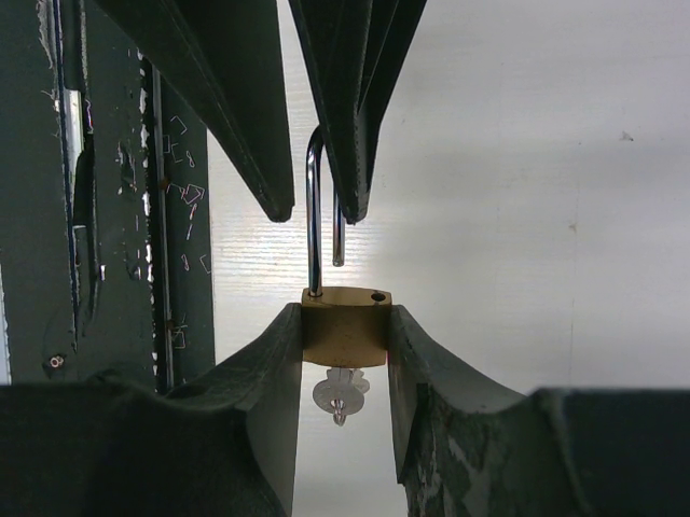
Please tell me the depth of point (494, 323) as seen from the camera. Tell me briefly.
Depth: 0.272 meters.

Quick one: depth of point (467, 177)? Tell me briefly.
Roughly 0.266 meters.

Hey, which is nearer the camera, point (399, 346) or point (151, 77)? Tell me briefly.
It's point (399, 346).

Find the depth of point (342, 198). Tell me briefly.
About 0.127 meters from the camera.

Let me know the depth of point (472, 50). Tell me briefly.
Estimated at 0.258 meters.

